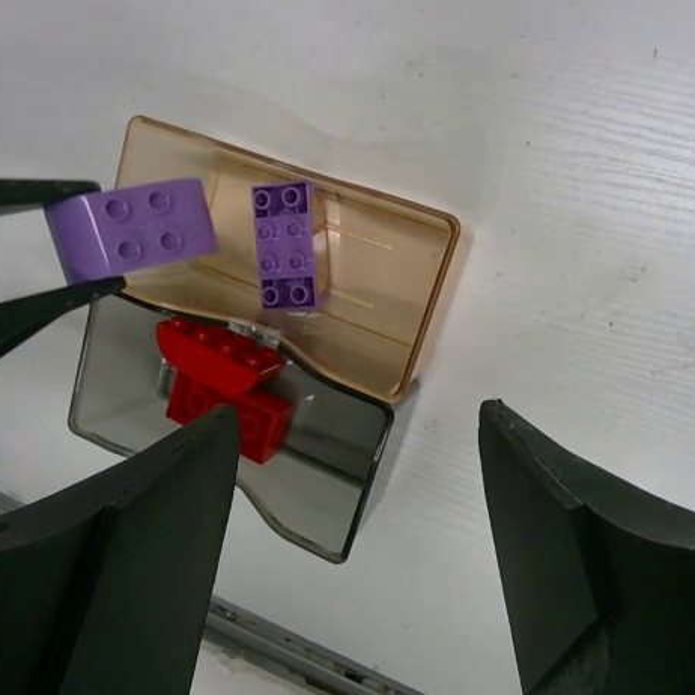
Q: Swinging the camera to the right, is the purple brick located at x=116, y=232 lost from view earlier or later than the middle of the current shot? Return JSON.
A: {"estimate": "earlier"}
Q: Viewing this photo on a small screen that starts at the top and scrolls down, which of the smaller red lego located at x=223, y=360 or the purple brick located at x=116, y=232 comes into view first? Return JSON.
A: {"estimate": "the purple brick"}
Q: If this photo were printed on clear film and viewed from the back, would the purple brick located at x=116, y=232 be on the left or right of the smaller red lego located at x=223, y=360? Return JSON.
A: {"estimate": "right"}
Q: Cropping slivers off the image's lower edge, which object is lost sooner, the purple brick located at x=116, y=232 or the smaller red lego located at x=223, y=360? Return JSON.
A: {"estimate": "the smaller red lego"}
